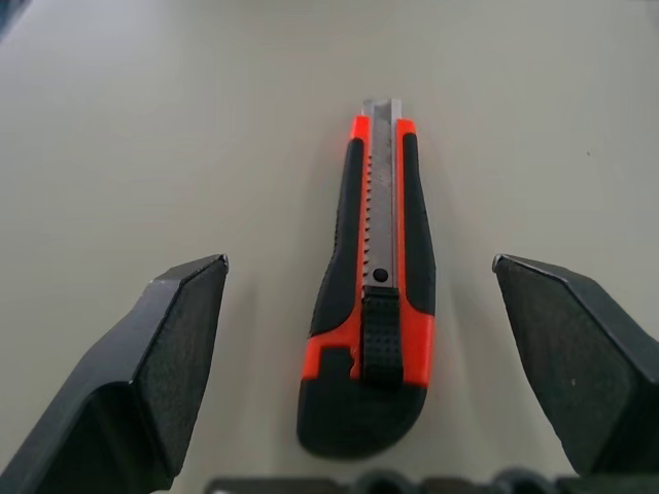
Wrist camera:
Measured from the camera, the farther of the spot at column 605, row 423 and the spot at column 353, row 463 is the spot at column 353, row 463.
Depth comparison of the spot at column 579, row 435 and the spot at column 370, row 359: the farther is the spot at column 370, row 359.
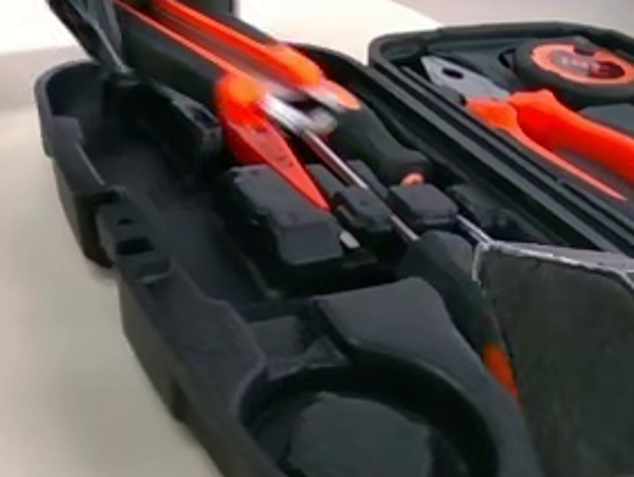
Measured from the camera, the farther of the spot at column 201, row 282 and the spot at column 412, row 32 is the spot at column 412, row 32.
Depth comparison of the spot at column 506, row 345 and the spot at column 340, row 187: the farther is the spot at column 340, row 187.
